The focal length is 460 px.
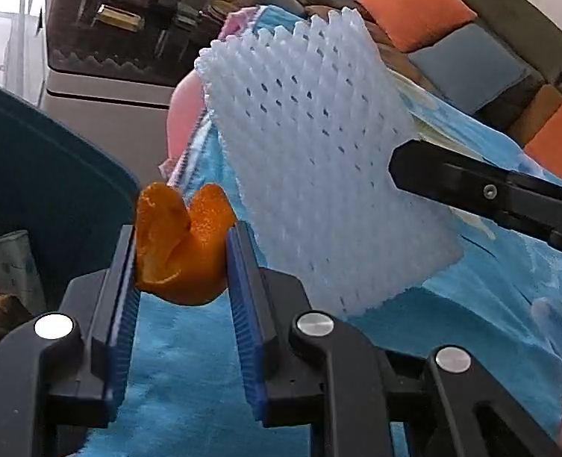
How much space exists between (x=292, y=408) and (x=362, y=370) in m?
0.01

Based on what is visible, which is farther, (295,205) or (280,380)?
(295,205)

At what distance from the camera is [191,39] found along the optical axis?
961mm

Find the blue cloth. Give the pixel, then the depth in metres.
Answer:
(199,455), 0.138 metres

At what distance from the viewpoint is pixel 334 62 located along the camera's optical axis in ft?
0.55

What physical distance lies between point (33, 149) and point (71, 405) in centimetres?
23.8

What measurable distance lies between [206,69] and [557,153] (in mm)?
1635

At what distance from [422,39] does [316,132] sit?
75.23 inches

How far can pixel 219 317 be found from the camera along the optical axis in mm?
173

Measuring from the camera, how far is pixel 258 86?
161mm

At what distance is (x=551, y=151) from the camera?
56.49 inches

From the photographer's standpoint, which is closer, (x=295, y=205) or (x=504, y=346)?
(x=295, y=205)

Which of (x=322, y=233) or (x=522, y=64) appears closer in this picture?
(x=322, y=233)

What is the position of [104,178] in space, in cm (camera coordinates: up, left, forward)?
(2.8, 10.5, 26.1)

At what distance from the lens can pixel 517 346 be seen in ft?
0.92

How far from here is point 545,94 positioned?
1539mm

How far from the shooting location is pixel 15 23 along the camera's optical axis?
134.1 cm

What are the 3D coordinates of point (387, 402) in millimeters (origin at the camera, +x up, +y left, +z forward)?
(-29, -18, 70)
